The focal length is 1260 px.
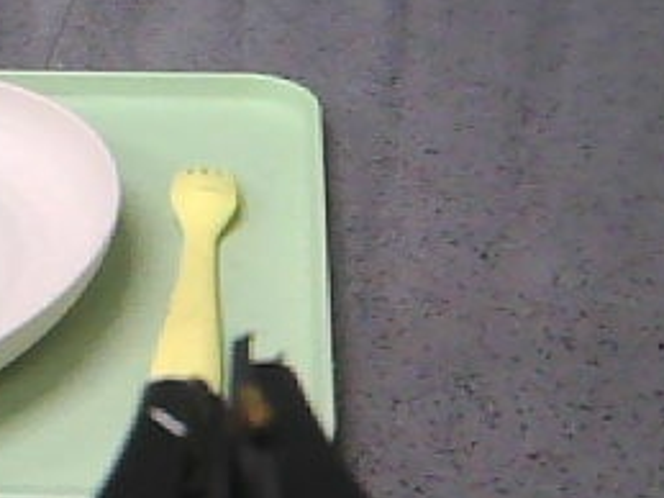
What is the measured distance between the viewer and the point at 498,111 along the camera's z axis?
22.33 inches

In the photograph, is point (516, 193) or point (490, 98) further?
point (490, 98)

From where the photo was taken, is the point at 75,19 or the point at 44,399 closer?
the point at 44,399

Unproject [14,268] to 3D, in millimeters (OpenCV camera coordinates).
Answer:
(-113, 7, 443)

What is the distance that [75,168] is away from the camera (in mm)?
465

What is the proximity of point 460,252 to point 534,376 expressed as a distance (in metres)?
0.072

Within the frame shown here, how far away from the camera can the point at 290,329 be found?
1.376ft

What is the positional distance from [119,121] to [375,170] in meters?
0.114

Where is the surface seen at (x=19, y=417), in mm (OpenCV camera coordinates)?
(-94, 50, 379)

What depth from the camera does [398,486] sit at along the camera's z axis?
36.5 centimetres

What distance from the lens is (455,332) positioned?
428mm

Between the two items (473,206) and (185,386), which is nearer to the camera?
(185,386)

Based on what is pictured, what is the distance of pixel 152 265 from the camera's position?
17.66 inches

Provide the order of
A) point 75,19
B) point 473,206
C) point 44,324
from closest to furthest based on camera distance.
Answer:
1. point 44,324
2. point 473,206
3. point 75,19

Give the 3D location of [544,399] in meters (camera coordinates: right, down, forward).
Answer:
(0.064, 0.045, 0.400)

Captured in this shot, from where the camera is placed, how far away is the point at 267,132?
21.17 inches

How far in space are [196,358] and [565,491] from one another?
0.375 ft

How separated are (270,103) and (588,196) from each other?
0.142 m

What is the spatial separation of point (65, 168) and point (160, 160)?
0.177 ft

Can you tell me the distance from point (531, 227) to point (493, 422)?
11.6 centimetres

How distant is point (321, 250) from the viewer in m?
0.448

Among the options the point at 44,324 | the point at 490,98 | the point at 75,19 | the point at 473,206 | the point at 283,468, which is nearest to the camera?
the point at 283,468

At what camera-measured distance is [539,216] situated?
0.492 metres
